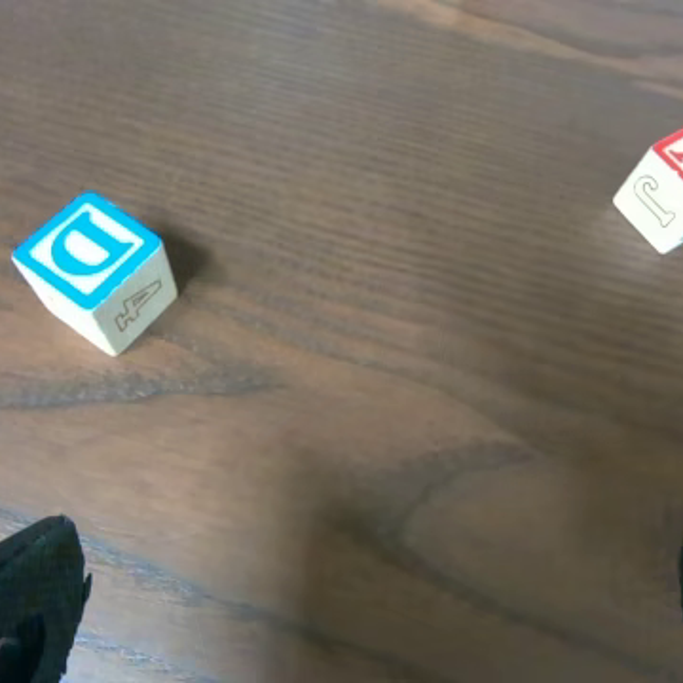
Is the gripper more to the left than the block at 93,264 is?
nope

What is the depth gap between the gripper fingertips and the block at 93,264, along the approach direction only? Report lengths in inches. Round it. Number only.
3

